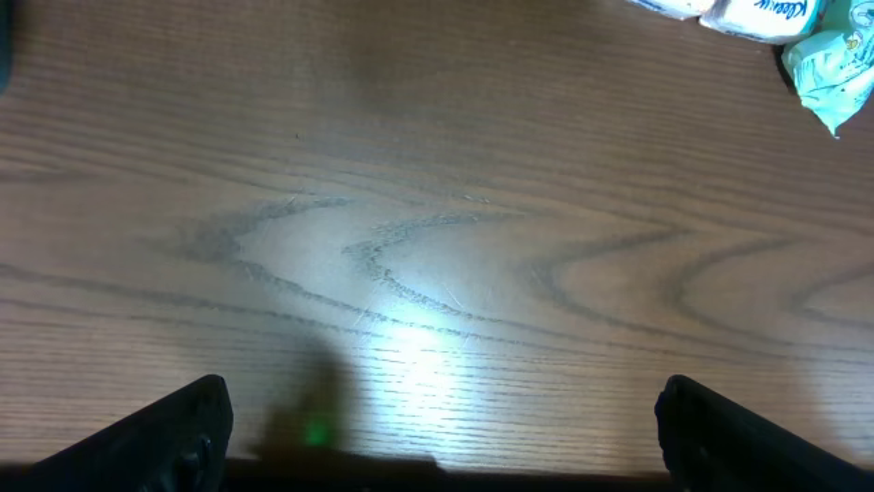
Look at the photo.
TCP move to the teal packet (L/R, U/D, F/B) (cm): right: 21.8, then up: 5.8, then forward: 19.7
